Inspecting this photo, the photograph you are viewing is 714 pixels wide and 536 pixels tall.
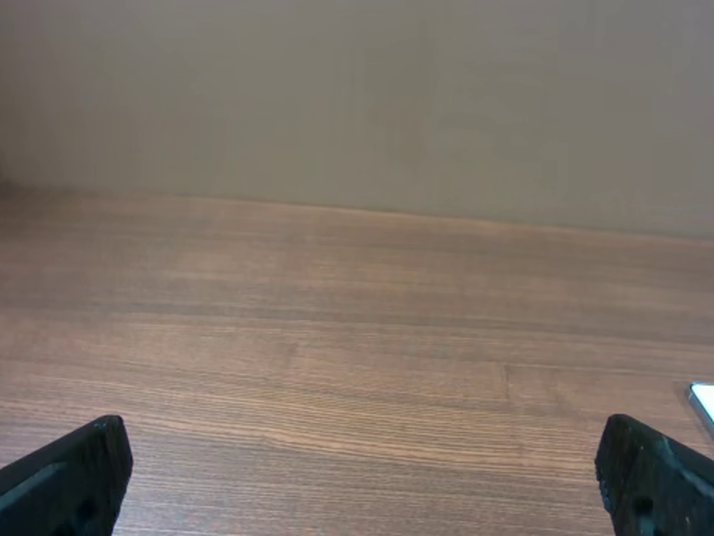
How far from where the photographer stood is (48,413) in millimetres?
316

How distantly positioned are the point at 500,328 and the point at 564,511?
17.2cm

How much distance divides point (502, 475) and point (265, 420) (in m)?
0.153

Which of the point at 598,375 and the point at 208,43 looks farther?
the point at 208,43

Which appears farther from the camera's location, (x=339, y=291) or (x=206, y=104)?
(x=206, y=104)

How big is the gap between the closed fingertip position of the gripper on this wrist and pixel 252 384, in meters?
0.267

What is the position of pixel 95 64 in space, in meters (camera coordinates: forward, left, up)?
(0.575, 0.309, 0.241)

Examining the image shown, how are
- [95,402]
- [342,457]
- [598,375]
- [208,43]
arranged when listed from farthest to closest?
[208,43], [598,375], [95,402], [342,457]

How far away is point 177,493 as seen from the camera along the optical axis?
27.0 centimetres

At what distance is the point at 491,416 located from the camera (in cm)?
32.9

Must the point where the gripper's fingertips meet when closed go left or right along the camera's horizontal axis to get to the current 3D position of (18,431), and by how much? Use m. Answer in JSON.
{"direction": "left", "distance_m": 0.212}

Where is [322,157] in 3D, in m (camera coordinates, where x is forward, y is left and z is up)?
(0.603, 0.043, 0.138)

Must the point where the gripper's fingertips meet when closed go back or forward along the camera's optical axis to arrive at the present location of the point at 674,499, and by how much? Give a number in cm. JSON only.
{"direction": "back", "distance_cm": 2.3}

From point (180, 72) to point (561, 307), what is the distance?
49.5cm

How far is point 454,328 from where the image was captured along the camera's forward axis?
0.415m

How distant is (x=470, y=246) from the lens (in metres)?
0.553

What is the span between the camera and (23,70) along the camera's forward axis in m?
0.586

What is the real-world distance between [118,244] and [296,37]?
299mm

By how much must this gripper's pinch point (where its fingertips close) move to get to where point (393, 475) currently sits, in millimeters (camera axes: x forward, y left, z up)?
(190, -20, -90)

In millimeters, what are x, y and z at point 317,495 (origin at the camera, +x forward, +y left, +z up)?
(273, 22, -129)

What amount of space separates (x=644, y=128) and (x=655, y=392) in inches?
13.38

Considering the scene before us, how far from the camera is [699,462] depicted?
0.231ft

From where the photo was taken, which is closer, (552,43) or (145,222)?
(552,43)

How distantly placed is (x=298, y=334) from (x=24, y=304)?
9.48 inches

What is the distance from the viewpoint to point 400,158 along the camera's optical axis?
595 mm

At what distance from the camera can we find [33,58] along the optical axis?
57.8 centimetres

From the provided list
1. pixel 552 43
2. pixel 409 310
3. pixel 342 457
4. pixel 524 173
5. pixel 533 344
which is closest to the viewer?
pixel 342 457
